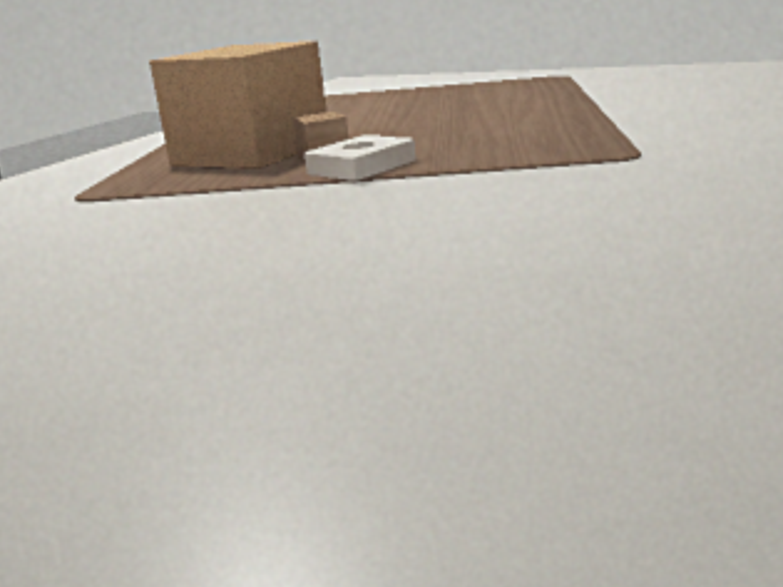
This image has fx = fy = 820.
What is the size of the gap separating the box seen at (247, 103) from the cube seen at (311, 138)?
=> 11 mm
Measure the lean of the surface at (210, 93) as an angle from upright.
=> 0 degrees
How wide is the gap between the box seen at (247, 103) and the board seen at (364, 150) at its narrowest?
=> 49 mm
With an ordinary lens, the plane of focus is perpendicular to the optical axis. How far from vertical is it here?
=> 22 degrees
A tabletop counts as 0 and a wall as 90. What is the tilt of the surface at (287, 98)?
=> 90 degrees
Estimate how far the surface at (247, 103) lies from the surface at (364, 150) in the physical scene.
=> 100 mm
